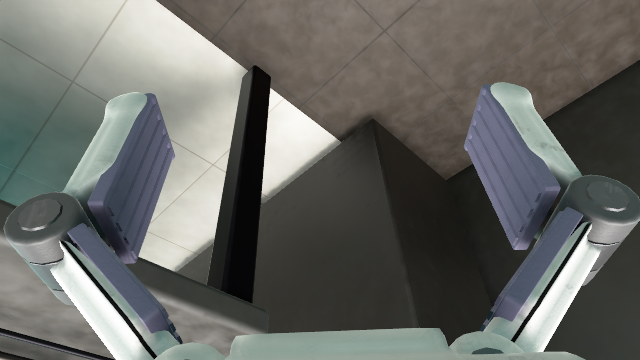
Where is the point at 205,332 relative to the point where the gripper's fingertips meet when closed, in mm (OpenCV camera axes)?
(-164, 238, 475)

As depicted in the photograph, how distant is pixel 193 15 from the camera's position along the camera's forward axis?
102.7 centimetres

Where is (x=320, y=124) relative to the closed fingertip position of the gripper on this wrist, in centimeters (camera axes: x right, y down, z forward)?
(0.1, -14.7, 113.7)

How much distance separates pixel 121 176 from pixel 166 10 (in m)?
1.055

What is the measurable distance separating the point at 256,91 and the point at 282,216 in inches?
16.30

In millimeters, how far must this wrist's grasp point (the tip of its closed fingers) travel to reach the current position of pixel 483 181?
53

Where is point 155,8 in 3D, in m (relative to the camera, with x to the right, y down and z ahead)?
(-0.393, -0.410, 1.018)

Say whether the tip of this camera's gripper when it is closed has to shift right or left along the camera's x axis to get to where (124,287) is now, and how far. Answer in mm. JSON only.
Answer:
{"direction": "left", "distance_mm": 36}

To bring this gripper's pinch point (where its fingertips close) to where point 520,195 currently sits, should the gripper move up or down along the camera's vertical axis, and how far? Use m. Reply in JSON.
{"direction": "down", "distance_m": 0.023}

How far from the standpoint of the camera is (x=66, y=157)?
133.3cm

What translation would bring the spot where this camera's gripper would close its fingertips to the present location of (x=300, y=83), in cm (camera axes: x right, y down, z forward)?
(-5.4, -24.6, 103.6)

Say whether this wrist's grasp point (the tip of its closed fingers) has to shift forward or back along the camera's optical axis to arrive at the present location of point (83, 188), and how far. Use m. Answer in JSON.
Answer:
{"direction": "back", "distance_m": 0.037}

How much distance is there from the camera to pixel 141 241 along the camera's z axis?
0.113 m

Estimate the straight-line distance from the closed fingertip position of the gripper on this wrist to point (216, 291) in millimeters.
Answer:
529

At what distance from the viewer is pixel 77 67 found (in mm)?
1118

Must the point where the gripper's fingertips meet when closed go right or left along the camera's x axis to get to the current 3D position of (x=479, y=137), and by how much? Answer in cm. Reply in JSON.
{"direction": "right", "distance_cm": 4.9}

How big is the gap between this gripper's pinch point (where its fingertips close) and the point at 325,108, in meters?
1.113

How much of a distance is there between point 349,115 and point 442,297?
59.0 cm

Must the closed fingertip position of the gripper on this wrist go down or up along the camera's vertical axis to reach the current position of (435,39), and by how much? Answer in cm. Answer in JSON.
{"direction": "up", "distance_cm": 34.2}

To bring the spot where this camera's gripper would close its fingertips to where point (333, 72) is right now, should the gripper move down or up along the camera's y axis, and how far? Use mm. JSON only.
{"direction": "up", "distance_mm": 271}
